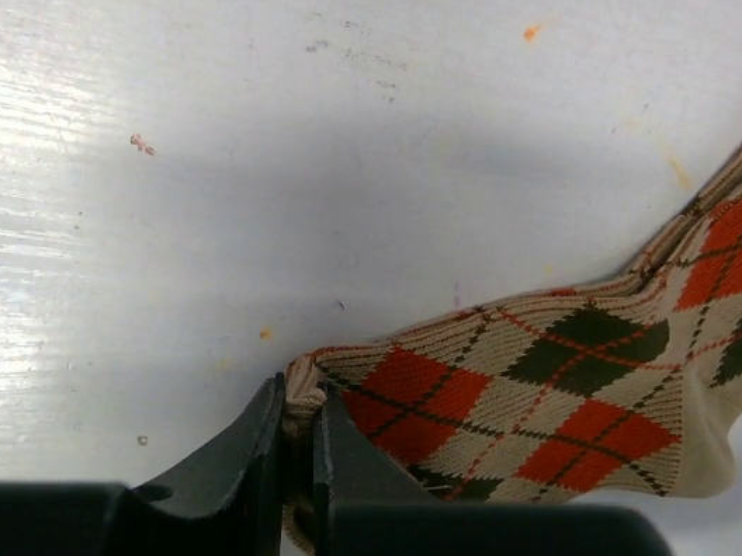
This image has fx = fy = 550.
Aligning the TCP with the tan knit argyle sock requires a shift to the right.
